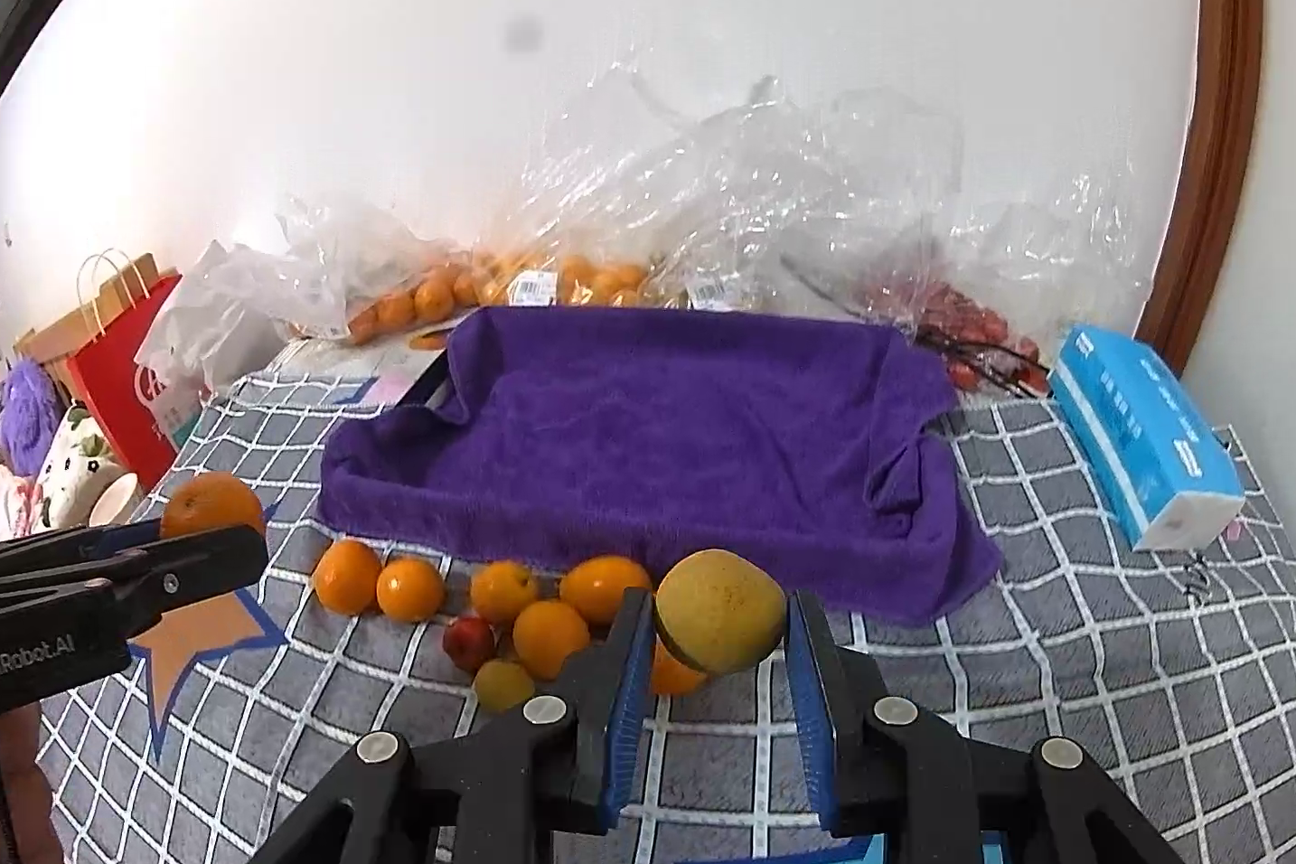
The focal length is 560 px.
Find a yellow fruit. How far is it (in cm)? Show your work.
Pixel: (721, 614)
Endpoints: (662, 580), (775, 645)
Size in pixels = sqrt((775 - 662)^2 + (645 - 580)^2) = 130 px
Physical size: about 2.7 cm
Distance from the camera = focal length * physical size / size in pixels = 560 * 2.7 / 130 = 11.6 cm
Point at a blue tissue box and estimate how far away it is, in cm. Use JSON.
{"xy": [1169, 479], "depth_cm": 23.2}
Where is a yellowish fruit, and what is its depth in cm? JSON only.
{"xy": [501, 683], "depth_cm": 20.5}
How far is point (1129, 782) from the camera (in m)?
0.165
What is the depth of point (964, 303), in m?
0.422
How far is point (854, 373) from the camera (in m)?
0.373
